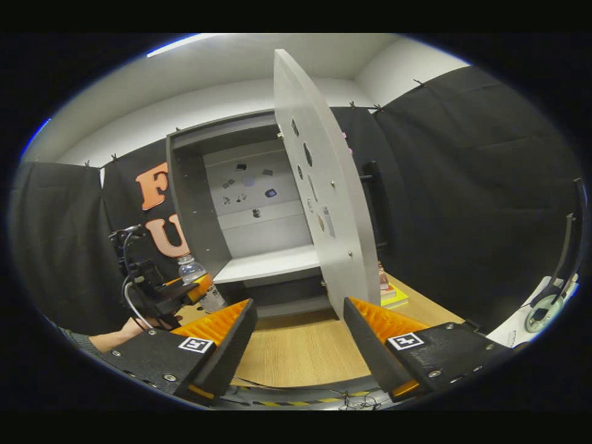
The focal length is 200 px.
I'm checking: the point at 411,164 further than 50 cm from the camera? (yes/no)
yes
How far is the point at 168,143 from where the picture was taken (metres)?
0.514
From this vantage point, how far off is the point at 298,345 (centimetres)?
59.2
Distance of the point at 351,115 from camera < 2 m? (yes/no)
yes
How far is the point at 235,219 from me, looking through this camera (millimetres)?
879
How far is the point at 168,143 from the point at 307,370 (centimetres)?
96.9
